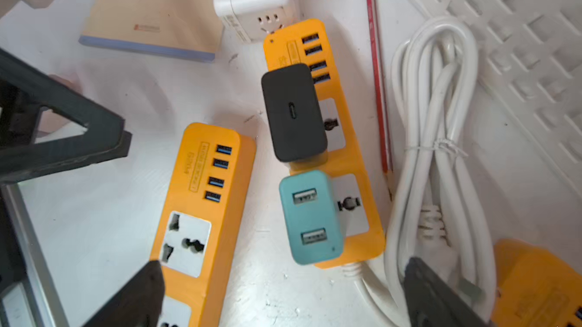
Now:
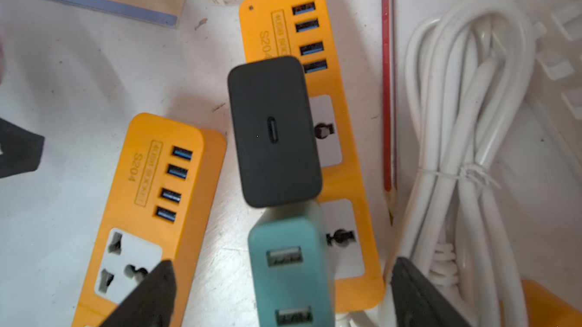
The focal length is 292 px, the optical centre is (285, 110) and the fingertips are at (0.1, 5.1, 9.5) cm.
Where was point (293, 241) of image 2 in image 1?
[310, 185]
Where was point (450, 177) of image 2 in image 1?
[427, 149]
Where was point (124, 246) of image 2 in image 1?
[181, 224]
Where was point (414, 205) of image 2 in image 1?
[404, 174]
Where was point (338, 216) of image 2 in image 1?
[346, 188]
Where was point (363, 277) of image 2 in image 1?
[368, 233]
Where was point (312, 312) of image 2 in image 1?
[326, 233]
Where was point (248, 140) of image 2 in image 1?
[276, 118]
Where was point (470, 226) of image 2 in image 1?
[446, 185]
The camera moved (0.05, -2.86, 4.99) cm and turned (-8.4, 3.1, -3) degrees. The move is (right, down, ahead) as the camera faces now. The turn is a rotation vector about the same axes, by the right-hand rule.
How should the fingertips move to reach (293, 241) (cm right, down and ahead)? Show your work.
Match in image 1: (310, 185)
Lens distortion: small
Without the rotation = (310, 185) rotated by (8.4, -3.1, 3) degrees = (291, 141)
Shift in y = 141 - 241 = -100 px
Pixels from centre = 141 - 110 = 31 px
Depth = (focal length * move down - pixels from centre * move ahead) / shift = (292 * (-2.86) - 31 * 4.99) / (-100) = (-835.12 - 154.69) / (-100) = -989.81 / (-100) = 9.9 cm
Right of the camera: about 0.3 cm
Down from the camera: about 4.2 cm
From the fingertips = (right, down, depth) - fingertips = (0.3, 4.2, 9.9) - (0.1, 5.1, 9.5) = (0.2, -0.9, 0.4) cm
Is that point where the fingertips would close? maybe
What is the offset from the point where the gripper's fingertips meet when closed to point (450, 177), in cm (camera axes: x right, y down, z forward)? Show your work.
Match in image 1: (427, 149)
Lens distortion: small
Without the rotation = (427, 149) rotated by (8.4, -3.1, 3) degrees = (406, 112)
Shift in y = 112 - 177 = -65 px
Pixels from centre = 112 - 110 = 2 px
Depth = (focal length * move down - pixels from centre * move ahead) / shift = (292 * (-2.86) - 2 * 4.99) / (-65) = (-835.12 - 9.98) / (-65) = -845.1 / (-65) = 13.0 cm
Right of the camera: about 7.4 cm
Down from the camera: about 2.8 cm
From the fingertips = (right, down, depth) - fingertips = (7.4, 2.8, 13.0) - (0.1, 5.1, 9.5) = (7.3, -2.3, 3.5) cm
Is that point where the fingertips would close? no
